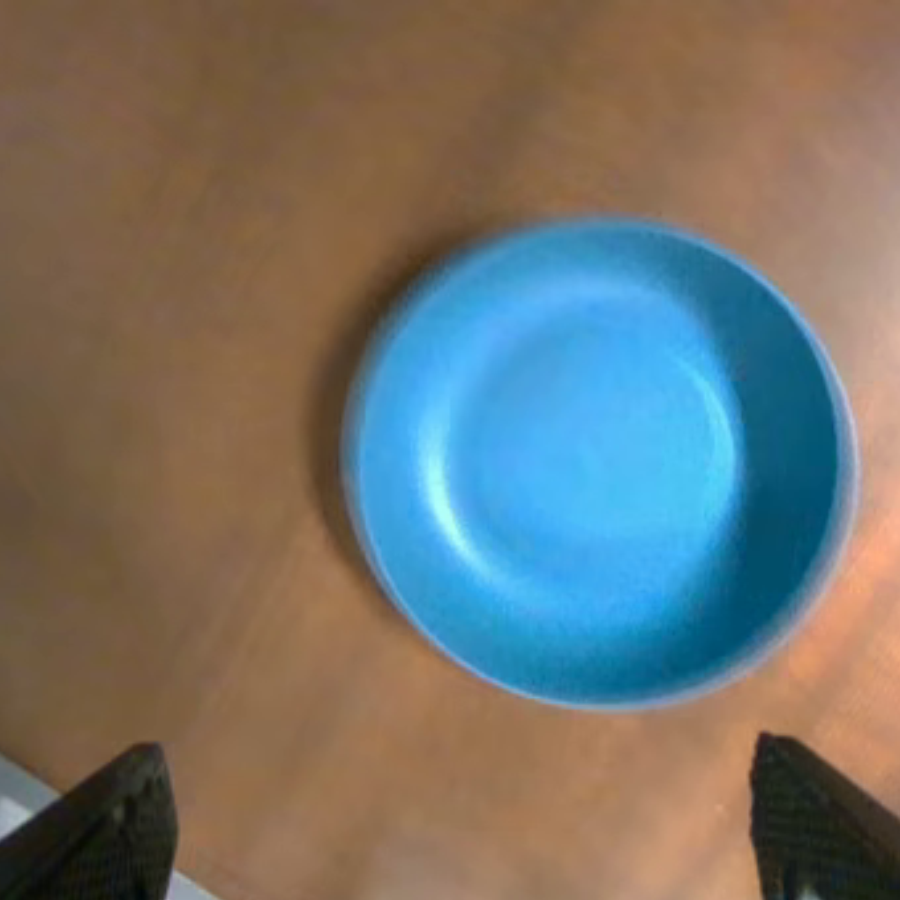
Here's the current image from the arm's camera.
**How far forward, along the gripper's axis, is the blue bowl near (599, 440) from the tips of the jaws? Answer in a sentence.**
The approach depth from the fingertips to the blue bowl is about 294 millimeters.

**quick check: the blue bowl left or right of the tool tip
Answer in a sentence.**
To bring the tool in line with the blue bowl, nudge it right.

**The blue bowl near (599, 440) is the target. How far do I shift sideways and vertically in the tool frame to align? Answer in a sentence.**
The sideways and vertical offset from the gripper's axis to the blue bowl near (599, 440) is 70 millimeters to the right and 78 millimeters down.

